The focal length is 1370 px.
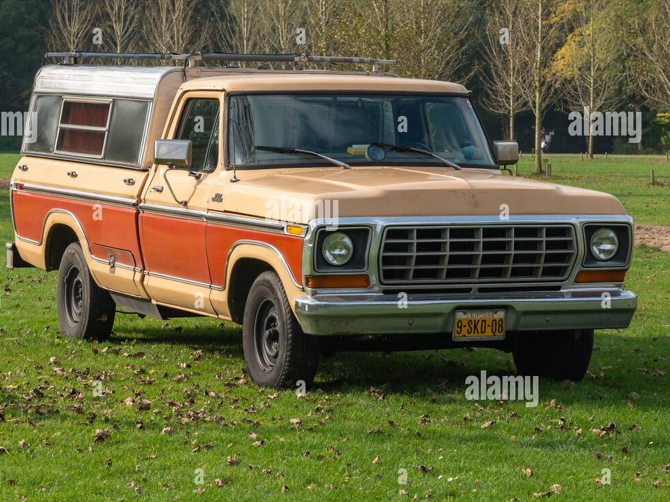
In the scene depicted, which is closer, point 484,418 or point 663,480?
point 663,480

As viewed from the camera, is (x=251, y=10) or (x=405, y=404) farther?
(x=251, y=10)

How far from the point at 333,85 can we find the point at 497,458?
3944mm

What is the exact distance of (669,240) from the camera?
25030 millimetres

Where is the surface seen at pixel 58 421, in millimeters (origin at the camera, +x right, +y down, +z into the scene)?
(-1837, 1136, 9049)

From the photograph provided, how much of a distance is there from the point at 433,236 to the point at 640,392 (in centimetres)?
222

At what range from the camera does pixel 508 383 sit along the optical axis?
10.4 meters

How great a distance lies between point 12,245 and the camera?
14.2m

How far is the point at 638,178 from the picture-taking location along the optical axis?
51687 millimetres

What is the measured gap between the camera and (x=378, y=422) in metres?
9.17

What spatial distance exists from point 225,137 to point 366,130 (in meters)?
1.15

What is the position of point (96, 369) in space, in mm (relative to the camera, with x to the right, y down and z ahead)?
(-1974, 983, 11280)

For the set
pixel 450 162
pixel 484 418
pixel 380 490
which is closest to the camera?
pixel 380 490

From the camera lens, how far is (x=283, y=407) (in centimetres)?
959

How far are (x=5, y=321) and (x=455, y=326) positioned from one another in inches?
241

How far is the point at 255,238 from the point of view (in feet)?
33.1

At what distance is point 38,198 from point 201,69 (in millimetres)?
2497

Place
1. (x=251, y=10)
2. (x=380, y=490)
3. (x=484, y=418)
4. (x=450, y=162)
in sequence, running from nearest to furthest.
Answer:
(x=380, y=490)
(x=484, y=418)
(x=450, y=162)
(x=251, y=10)

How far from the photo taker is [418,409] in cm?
961

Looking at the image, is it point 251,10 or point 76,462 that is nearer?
point 76,462

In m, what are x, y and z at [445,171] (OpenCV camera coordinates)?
(0.87, -0.63, 10.82)

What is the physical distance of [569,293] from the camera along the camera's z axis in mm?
10109

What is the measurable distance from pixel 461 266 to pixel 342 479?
8.27 ft
